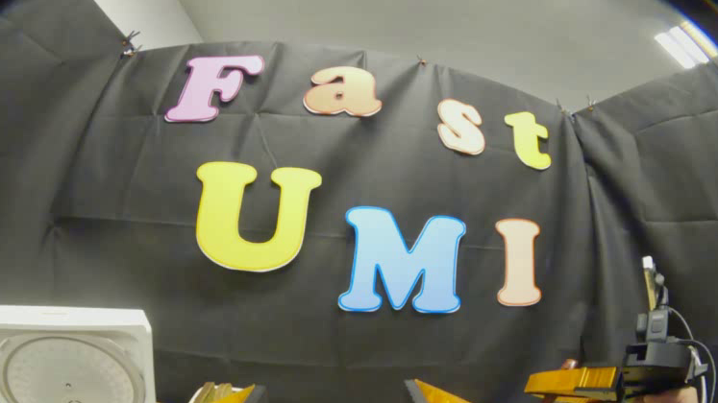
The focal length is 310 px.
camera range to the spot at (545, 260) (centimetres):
96.6
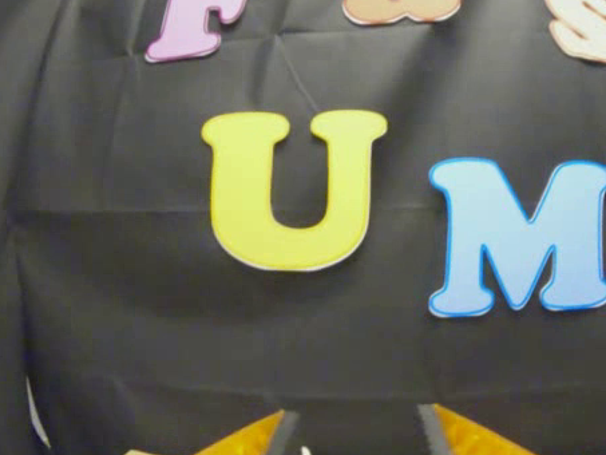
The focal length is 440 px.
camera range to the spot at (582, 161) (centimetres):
70.6
